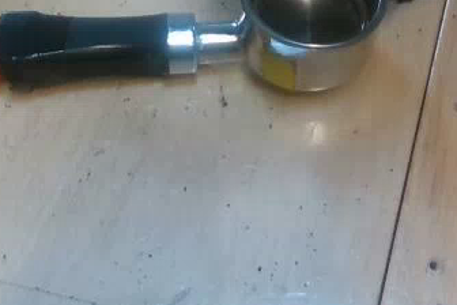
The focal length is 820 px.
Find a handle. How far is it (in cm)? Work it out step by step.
Position in the image: (42, 49)
Edge pixels: (95, 18), (95, 76)
Size in pixels = 76 - 18 = 58 px
Real size ≈ 2.4 cm
Depth = focal length * real size / size in pixels = 820 * 2.4 / 58 = 33.9 cm
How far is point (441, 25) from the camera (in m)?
0.364
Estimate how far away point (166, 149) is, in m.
0.342
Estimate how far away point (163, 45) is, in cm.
33.9
